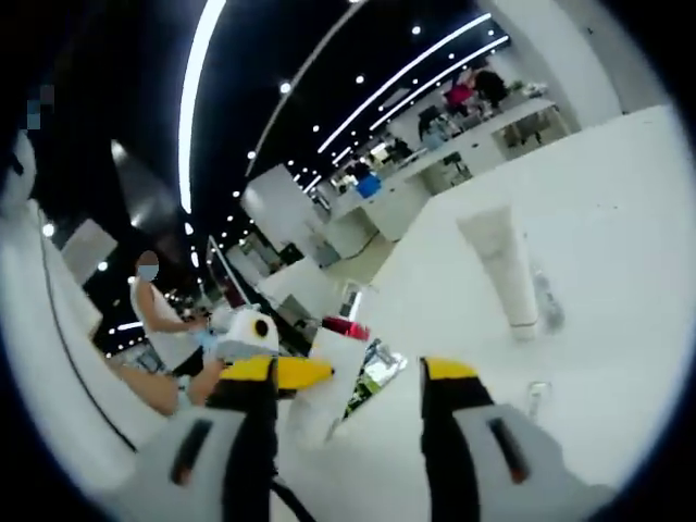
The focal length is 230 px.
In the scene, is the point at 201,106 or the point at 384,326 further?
the point at 201,106

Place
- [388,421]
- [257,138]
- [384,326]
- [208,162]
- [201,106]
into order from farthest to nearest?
[257,138], [208,162], [201,106], [384,326], [388,421]

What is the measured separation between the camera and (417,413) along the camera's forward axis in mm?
245

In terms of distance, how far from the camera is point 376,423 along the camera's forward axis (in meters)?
0.270

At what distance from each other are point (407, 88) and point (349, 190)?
3.470 m

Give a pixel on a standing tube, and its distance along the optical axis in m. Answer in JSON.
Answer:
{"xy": [501, 266], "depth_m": 0.189}

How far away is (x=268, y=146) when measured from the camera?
3.923 m

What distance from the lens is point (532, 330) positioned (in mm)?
203

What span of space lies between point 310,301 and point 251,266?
335.8cm

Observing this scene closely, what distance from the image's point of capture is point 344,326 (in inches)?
6.99

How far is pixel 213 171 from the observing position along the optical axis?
319.3 cm

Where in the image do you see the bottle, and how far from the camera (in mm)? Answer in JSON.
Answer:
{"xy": [338, 361], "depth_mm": 172}

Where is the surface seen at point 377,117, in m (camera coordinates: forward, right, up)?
(4.901, 0.707, 3.512)

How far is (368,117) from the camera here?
4899 mm

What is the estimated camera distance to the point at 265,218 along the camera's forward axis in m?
4.501

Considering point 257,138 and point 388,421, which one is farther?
point 257,138

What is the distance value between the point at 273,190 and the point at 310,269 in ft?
9.962

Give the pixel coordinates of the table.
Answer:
(609, 218)

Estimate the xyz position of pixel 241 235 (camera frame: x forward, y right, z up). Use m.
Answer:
(4.880, -2.506, 0.532)

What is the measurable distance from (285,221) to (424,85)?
459.5 cm
